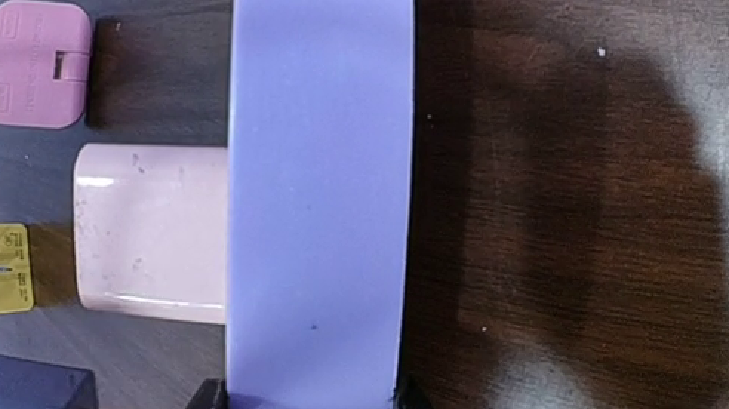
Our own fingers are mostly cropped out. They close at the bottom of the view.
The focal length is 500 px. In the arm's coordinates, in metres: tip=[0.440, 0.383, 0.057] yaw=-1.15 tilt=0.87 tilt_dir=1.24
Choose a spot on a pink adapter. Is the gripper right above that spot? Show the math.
Pink adapter: at (37, 55)
Where the gripper would land: (304, 402)
Offset right in the picture: about -0.182 m
Offset up in the picture: about 0.115 m
Picture right, in the arm's axes = (cos(yaw), sin(yaw)) = (cos(-1.15), sin(-1.15)) = (0.408, -0.913)
Picture up, in the arm's axes = (-sin(yaw), cos(yaw)) = (0.913, 0.408)
Move = offset right * picture right + offset up * picture up = -0.182 * (0.408, -0.913) + 0.115 * (0.913, 0.408) = (0.031, 0.213) m
New position = tip + move = (0.440, 0.383) + (0.031, 0.213) = (0.471, 0.596) m
Length of the move = sqrt(0.031^2 + 0.213^2) = 0.215 m
Lined up (within 0.02 m)? 0.215 >= 0.02, so no
